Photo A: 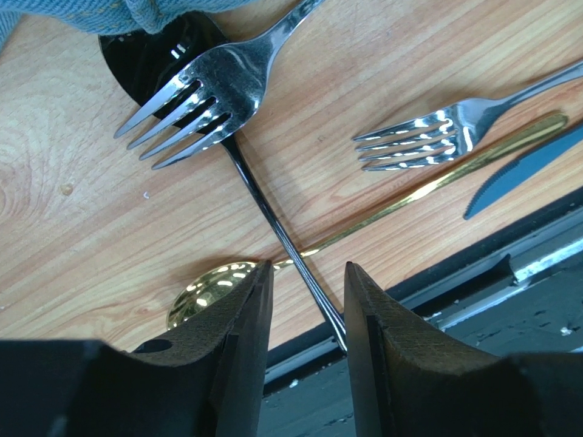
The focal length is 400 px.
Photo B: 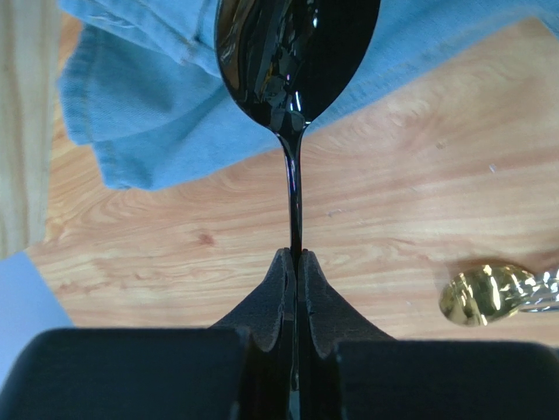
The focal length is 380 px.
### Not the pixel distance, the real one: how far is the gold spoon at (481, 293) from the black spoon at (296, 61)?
approx. 19 centimeters

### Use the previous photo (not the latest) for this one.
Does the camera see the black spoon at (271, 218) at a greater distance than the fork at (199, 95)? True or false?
true

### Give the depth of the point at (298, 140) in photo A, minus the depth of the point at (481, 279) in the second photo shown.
-6 centimeters

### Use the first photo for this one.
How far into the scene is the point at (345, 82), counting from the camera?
approx. 15 centimeters

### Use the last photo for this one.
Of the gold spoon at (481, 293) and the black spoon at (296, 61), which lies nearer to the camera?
the black spoon

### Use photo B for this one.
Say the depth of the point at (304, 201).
approx. 27 centimeters

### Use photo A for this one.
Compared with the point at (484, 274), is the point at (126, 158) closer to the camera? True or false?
true

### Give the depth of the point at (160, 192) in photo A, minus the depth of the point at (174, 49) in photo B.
-4 centimeters

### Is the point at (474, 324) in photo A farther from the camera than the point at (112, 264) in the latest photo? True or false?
false

